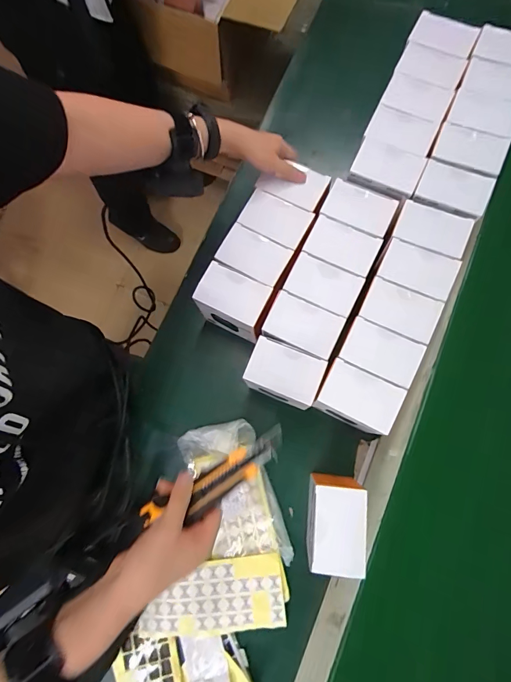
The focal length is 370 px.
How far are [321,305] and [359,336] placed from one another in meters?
0.065

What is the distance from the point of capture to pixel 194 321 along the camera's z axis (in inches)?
24.10

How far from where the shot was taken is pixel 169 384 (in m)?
0.595

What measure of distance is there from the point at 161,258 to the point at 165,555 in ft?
4.324

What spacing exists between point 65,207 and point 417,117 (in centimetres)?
126.4

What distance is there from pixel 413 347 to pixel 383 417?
102 mm

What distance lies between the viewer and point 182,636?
51.4cm

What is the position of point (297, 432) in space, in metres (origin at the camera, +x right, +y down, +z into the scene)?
(0.067, 0.145, 0.584)

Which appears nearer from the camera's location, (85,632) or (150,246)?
(85,632)

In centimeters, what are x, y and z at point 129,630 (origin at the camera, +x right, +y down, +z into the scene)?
(-18.0, 41.5, 52.7)

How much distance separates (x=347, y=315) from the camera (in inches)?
19.56

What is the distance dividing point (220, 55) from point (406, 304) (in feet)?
3.081

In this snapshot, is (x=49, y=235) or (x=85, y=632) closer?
(x=85, y=632)

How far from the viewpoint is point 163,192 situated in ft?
4.377

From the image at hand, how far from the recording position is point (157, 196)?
1.356m

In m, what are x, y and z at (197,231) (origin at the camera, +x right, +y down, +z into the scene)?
(-0.225, -0.427, 1.435)

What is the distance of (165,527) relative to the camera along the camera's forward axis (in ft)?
1.089

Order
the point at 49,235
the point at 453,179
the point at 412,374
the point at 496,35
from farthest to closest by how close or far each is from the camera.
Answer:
the point at 49,235 > the point at 496,35 > the point at 453,179 > the point at 412,374

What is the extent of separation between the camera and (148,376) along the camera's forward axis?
0.591 meters

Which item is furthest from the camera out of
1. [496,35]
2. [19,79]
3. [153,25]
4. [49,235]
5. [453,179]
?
[49,235]

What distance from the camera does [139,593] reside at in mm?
302

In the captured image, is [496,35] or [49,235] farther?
[49,235]

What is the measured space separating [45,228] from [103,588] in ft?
4.717
